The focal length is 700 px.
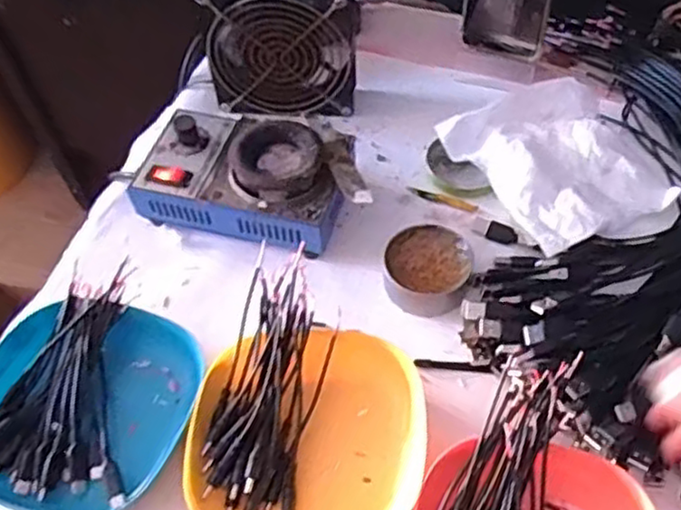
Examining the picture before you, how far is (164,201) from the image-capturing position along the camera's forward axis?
21.14 inches

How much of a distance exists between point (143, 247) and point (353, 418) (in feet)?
0.722

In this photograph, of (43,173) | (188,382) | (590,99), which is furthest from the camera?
(43,173)

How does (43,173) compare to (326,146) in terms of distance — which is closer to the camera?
(326,146)

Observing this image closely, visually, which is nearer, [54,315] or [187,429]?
[187,429]

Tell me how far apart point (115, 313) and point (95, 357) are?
3.2 cm

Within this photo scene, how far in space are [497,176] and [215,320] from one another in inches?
9.59

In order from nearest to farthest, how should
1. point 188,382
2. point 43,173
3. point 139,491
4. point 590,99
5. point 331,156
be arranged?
point 139,491
point 188,382
point 331,156
point 590,99
point 43,173

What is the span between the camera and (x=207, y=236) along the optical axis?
549 mm

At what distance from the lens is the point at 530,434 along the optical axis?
40.0cm

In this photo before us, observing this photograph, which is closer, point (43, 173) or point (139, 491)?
point (139, 491)

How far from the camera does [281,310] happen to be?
462mm

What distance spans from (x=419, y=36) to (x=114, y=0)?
1.273 feet

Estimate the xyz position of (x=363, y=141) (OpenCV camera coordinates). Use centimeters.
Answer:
(2.1, -9.6, 60.0)

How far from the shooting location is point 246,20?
0.562 m

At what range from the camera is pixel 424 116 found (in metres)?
0.622

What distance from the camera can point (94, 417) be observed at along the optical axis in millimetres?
456

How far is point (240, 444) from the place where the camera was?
423mm

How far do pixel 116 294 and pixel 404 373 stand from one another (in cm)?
20.0

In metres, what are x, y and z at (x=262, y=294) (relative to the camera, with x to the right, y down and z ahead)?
(-0.051, 0.027, 0.468)

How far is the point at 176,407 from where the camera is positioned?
463mm

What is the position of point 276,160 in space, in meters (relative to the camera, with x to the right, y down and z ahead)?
(-0.046, -0.069, 0.526)

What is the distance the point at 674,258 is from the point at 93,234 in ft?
1.452
